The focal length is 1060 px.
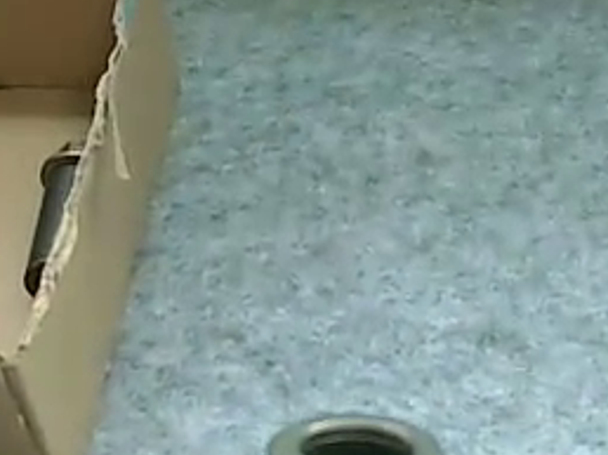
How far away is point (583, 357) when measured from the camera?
0.246 meters

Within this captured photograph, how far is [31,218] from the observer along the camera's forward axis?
0.296 metres

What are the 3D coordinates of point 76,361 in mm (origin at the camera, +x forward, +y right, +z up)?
(231, -48, -29)

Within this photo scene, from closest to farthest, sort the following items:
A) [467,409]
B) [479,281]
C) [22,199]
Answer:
1. [467,409]
2. [479,281]
3. [22,199]

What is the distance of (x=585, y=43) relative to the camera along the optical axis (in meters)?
0.337

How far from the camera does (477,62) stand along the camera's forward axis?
1.093 ft

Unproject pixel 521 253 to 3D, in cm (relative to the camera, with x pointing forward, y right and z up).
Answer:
(27.3, 5.6, -0.6)

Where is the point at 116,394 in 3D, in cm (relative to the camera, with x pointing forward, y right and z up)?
(25.1, -4.4, -3.9)

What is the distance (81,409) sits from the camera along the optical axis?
23.6 cm

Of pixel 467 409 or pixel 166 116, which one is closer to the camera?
pixel 467 409

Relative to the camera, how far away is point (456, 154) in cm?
30.3

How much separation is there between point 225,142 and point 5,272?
72 millimetres

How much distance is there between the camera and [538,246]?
274 mm

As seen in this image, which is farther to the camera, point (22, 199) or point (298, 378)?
point (22, 199)

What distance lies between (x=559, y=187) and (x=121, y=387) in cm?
12.8

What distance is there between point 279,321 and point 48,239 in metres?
0.059

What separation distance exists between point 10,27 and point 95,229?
3.82 inches

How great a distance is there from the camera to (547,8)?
351mm

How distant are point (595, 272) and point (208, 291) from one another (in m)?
0.098

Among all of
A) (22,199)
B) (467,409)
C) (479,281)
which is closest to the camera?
(467,409)

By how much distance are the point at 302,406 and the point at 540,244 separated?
0.079 m

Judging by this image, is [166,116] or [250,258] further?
[166,116]

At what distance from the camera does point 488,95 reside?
321 millimetres
